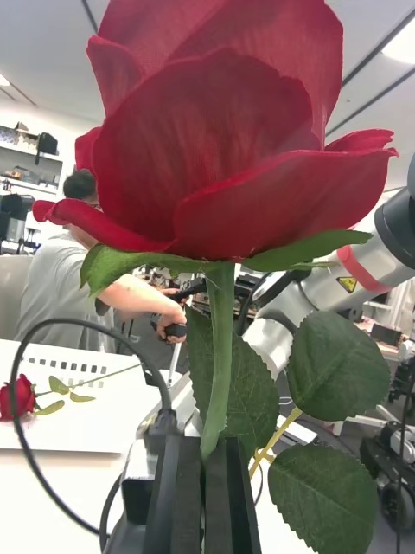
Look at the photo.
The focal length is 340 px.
Work out how far the spot at (88, 89) is from the camera's viewpoint.
4.50 m.

Please estimate how far the spot at (88, 89) lies from the spot at (27, 137).
1.64 m.

how far away is the spot at (15, 174) from the camera in this shot
5.47 m.

distance from camera to the spot at (300, 545)?
0.56 m.

Quick check: how far is the spot at (65, 150) from the spot at (300, 545)?
6.11 m.

Is the spot at (12, 219) nearer to the camera than the spot at (27, 137), or the other way round?
The spot at (12, 219).

Depth to the spot at (131, 529), please.
0.18 m.

